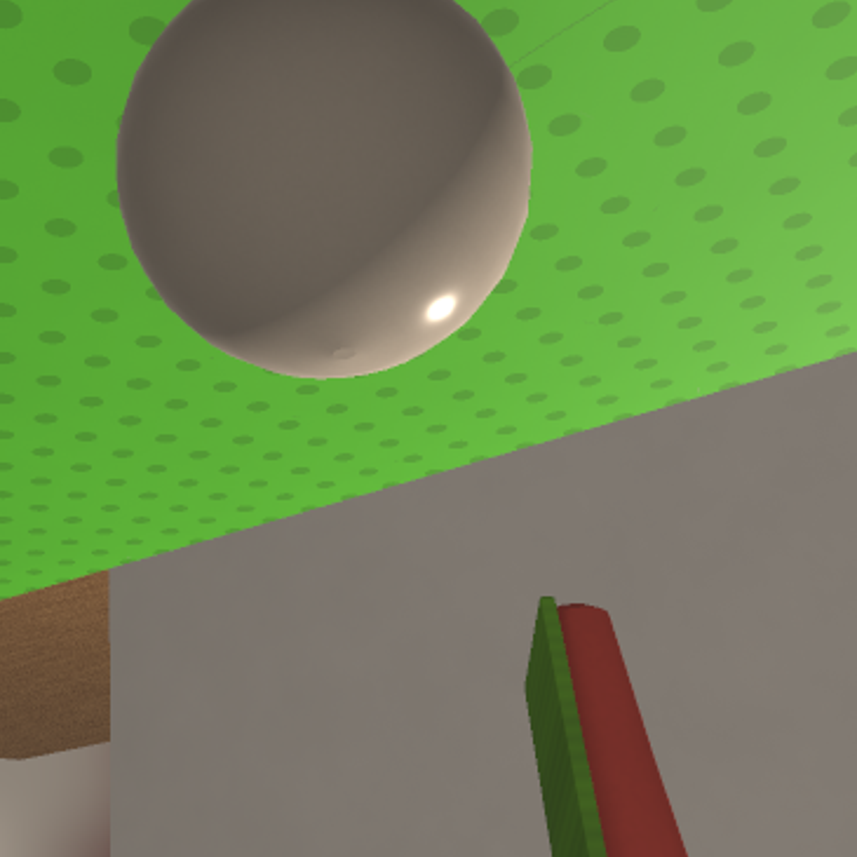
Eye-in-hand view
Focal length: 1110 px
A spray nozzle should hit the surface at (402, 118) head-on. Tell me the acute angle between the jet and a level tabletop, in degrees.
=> approx. 27°
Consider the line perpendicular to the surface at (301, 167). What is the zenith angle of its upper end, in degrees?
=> approx. 52°
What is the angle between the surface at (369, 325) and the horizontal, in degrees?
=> approx. 11°
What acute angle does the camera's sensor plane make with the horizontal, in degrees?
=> approx. 66°
